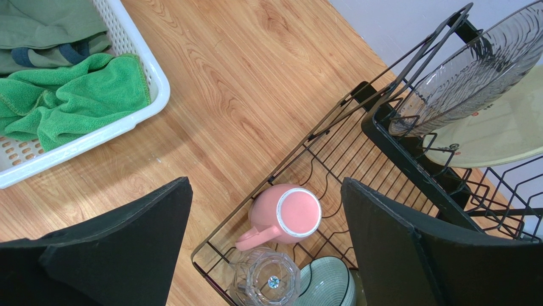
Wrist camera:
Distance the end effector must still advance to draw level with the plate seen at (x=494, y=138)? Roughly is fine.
9cm

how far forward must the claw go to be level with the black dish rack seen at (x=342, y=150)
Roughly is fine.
24cm

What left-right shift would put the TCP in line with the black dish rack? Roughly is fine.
right by 14cm

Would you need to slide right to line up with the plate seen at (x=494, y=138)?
yes

